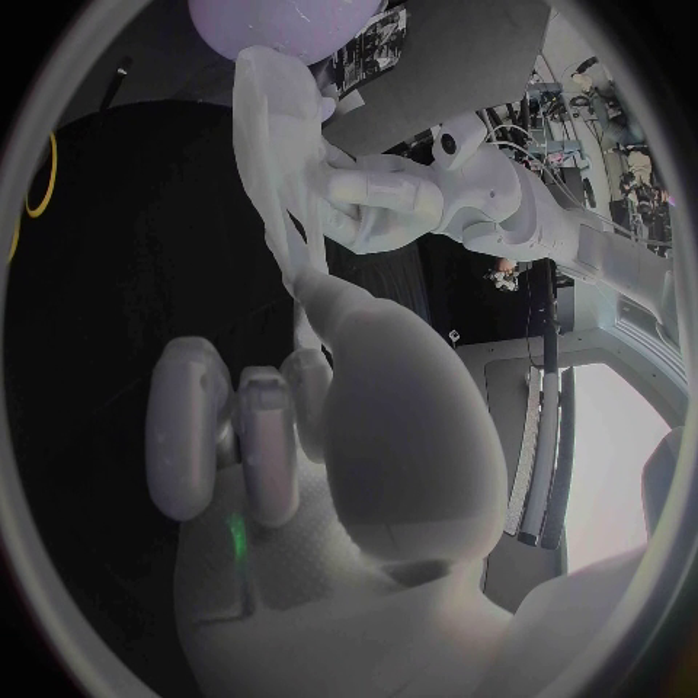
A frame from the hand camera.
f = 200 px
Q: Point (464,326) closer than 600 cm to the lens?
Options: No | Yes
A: Yes
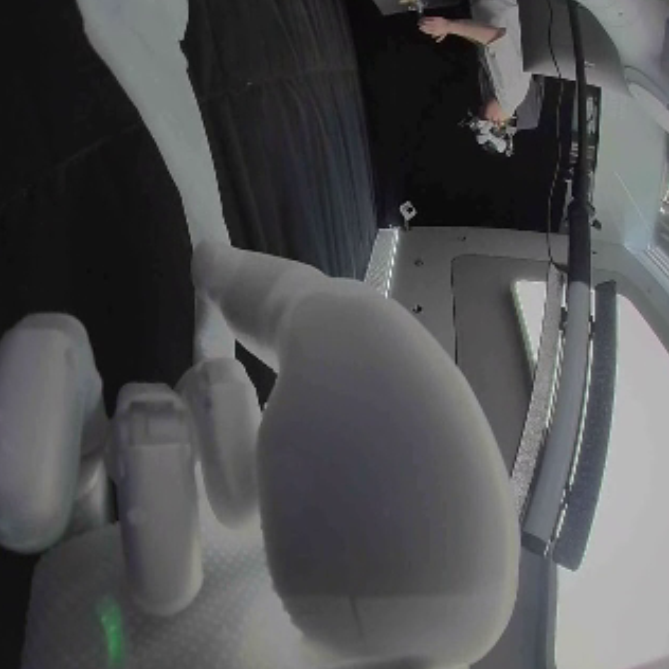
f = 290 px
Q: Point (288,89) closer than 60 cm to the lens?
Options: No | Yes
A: No
